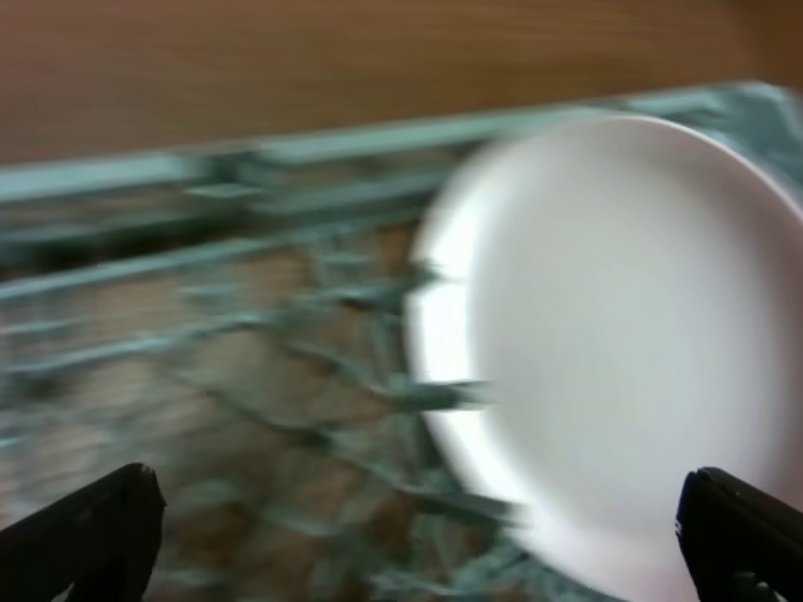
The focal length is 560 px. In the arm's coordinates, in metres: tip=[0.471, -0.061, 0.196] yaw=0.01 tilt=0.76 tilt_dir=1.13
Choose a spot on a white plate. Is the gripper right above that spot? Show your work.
White plate: at (638, 304)
Spot straight below the gripper: (269, 450)
Offset right in the image ≈ 0.186 m
Offset up in the image ≈ 0.078 m
Image right, in the arm's axes = (cos(yaw), sin(yaw)) = (cos(0.01), sin(0.01)) = (1.000, 0.010)
Image up, in the arm's axes = (-sin(yaw), cos(yaw)) = (-0.010, 1.000)
Move = offset right × image right + offset up × image up = 0.186 × (1.000, 0.010) + 0.078 × (-0.010, 1.000) = (0.185, 0.080) m
Target = tip + move = (0.471, -0.061) + (0.185, 0.080) = (0.656, 0.019) m
Length of the move = √(0.185² + 0.080²) = 0.202 m
Lined up (within 0.02 m)? 0.202 ≥ 0.02, so no
